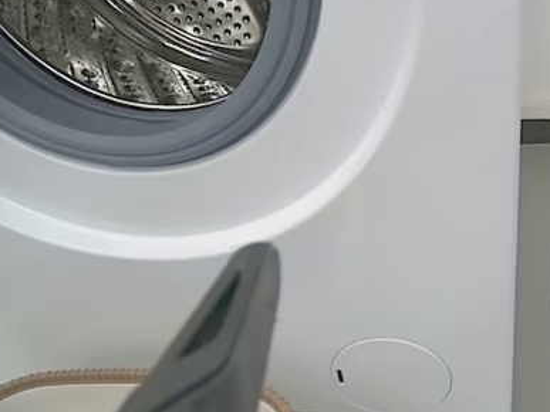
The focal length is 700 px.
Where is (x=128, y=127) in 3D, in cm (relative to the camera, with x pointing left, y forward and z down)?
(11.5, 59.5, -6.3)

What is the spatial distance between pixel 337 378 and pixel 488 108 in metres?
0.315

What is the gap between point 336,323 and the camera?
618 millimetres

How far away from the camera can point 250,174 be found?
0.567 meters

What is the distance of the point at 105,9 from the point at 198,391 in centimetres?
85.9

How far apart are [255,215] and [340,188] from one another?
8.7cm

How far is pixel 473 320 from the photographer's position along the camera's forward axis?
1.896 feet

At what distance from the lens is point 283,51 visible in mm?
499

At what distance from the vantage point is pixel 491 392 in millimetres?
626

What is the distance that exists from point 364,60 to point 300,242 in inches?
6.34

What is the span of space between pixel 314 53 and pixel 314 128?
2.31 inches

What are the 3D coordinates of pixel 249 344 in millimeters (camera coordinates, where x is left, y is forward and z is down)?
(3, 94, 18)

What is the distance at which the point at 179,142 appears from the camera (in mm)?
569

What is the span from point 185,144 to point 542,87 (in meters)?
0.680

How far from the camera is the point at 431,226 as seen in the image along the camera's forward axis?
0.531 meters

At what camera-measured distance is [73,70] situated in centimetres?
67.6

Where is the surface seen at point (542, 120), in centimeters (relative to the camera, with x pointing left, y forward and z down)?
(-41.9, 106.7, -13.8)

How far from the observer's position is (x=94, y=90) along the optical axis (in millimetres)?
665
